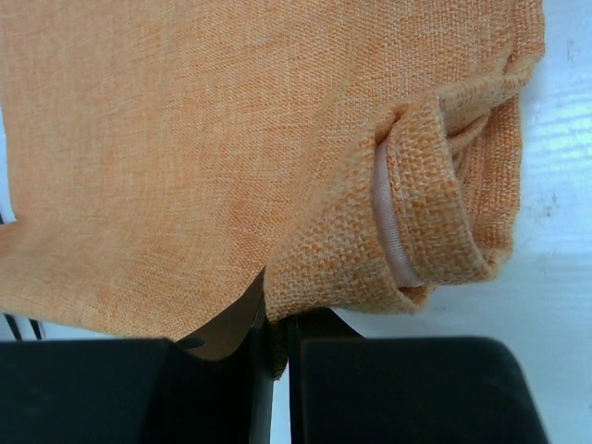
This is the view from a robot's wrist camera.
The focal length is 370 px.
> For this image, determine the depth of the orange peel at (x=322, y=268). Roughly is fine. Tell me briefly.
I can't answer that: there isn't an orange peel in the photo.
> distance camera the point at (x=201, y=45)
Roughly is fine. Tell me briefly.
About 0.23 metres from the camera.
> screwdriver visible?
No.
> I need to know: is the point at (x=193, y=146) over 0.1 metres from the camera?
Yes.
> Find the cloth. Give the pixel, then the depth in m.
(x=185, y=139), 0.24 metres
